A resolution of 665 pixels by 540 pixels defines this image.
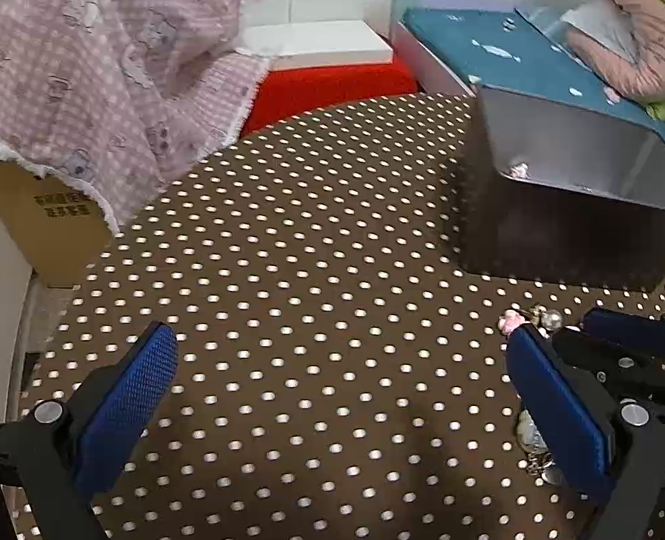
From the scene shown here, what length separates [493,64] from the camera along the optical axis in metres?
1.010

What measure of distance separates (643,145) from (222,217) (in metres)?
0.288

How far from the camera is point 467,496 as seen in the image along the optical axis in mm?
146

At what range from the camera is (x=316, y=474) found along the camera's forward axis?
15.3 centimetres

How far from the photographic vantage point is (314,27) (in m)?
1.220

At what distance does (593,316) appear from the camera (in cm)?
18.6

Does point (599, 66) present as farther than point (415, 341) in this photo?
Yes

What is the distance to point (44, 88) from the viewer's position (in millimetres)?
531

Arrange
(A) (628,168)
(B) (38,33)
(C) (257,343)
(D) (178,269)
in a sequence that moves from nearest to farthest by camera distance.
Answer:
1. (C) (257,343)
2. (D) (178,269)
3. (A) (628,168)
4. (B) (38,33)

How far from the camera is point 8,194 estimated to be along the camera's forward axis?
72.1 centimetres

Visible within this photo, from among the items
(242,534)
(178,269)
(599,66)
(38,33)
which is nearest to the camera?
(242,534)

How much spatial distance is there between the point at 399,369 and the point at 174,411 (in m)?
0.101

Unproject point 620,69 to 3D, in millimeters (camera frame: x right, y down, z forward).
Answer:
(909, -592, 949)

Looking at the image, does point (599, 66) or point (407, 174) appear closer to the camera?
point (407, 174)

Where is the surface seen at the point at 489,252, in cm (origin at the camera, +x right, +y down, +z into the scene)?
(8.1, -0.7, 20.3)

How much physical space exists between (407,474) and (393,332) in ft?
0.225

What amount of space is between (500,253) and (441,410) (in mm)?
86

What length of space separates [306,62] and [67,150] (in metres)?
0.728

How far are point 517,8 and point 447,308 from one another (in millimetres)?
1679

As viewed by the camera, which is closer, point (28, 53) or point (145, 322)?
point (145, 322)

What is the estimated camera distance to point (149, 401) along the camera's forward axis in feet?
0.315

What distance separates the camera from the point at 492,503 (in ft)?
0.469

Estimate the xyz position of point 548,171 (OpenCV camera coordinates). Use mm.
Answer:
(154, -66, 260)
